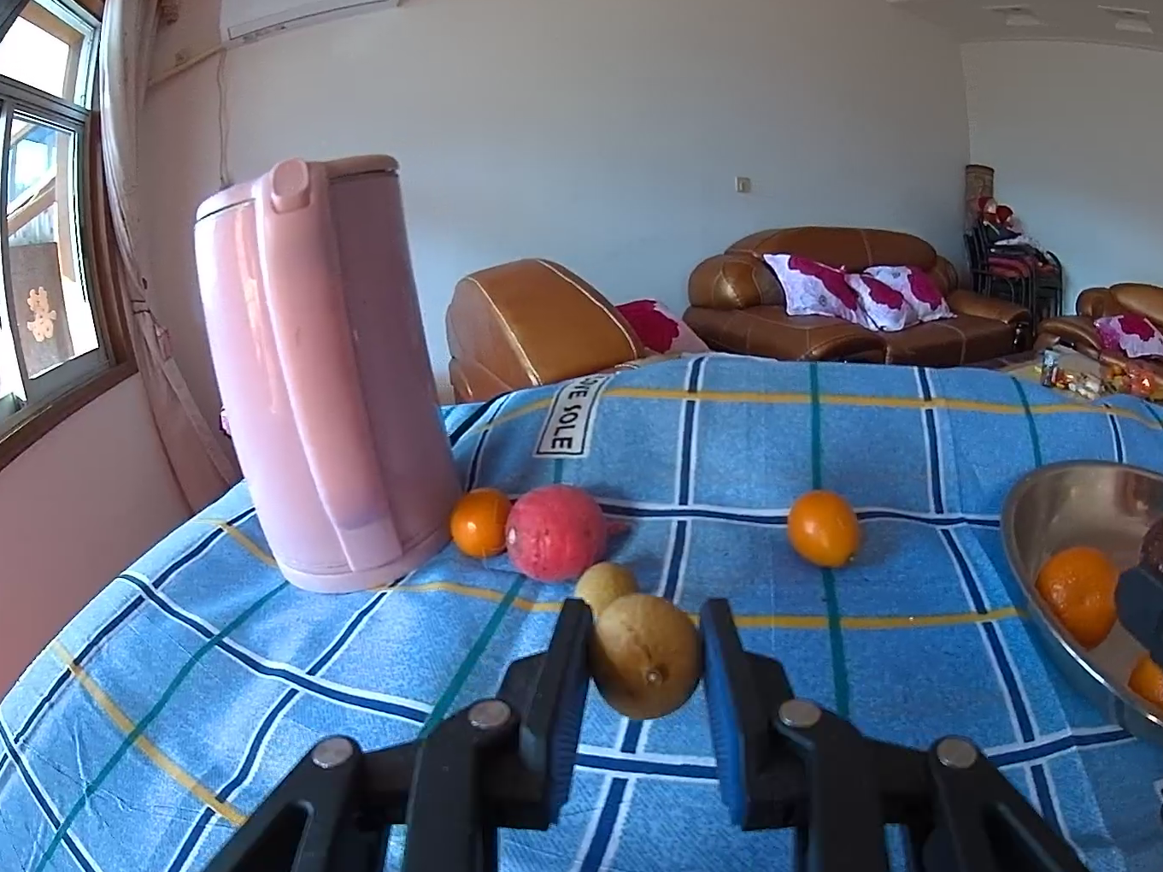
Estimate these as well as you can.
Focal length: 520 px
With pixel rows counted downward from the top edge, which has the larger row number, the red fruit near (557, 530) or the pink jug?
The red fruit.

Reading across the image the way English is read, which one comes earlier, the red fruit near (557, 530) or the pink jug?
The pink jug.

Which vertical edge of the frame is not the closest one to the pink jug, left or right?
Right.

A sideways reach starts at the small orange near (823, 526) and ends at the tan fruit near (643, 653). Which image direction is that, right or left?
Left.

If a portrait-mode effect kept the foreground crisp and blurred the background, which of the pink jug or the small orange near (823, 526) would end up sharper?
The pink jug.

